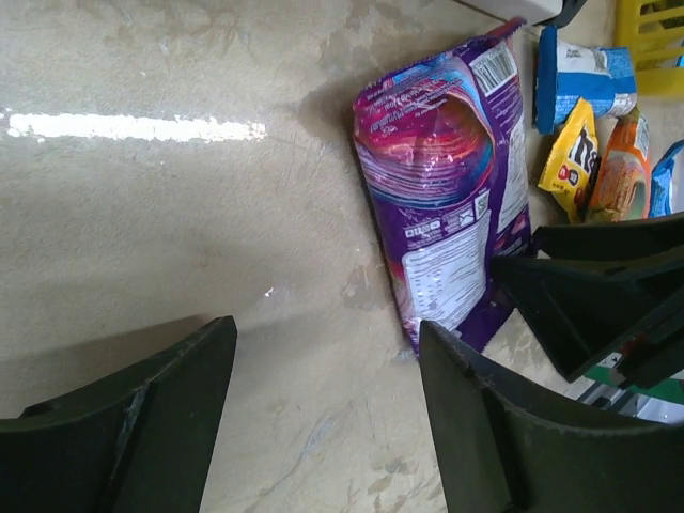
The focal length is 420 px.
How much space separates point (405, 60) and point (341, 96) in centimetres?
4.6

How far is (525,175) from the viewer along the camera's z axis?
24.4 cm

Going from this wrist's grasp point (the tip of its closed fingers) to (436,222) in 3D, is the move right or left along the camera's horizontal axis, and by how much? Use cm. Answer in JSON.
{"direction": "right", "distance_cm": 4.8}

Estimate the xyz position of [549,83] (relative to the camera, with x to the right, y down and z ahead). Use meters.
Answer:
(0.131, -0.114, 0.268)

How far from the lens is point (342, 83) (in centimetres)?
18.0

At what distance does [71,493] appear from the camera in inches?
2.40

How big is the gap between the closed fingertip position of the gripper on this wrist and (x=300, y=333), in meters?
0.039

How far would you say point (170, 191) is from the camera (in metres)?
0.140

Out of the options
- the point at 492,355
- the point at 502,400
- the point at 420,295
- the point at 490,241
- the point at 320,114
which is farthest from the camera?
the point at 492,355

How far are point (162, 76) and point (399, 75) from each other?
88mm

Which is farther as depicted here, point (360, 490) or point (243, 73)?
point (360, 490)

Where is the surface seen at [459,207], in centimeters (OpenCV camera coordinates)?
(5.1, -2.4, 19.3)

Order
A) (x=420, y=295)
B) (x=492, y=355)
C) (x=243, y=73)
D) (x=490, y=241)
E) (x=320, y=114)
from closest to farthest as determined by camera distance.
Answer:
(x=243, y=73), (x=320, y=114), (x=420, y=295), (x=490, y=241), (x=492, y=355)

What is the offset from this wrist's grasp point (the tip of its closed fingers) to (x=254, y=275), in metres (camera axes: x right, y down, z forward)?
(-0.029, -0.018, 0.017)

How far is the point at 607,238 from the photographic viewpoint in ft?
0.821

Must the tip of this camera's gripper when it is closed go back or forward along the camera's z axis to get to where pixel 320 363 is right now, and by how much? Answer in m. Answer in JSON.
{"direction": "forward", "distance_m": 0.046}

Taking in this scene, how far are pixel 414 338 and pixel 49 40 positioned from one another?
18.9 centimetres

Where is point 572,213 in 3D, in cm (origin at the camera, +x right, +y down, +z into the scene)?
(17.2, -3.6, 31.8)

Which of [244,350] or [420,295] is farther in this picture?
[420,295]

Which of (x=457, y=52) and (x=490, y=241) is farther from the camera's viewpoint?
(x=490, y=241)

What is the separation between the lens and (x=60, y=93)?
117 millimetres

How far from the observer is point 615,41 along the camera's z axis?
358 millimetres

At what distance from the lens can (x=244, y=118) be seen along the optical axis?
0.504 ft

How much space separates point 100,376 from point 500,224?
202 mm

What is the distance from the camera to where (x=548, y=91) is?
269mm

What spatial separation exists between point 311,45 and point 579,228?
0.648ft

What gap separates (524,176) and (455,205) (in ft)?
0.254
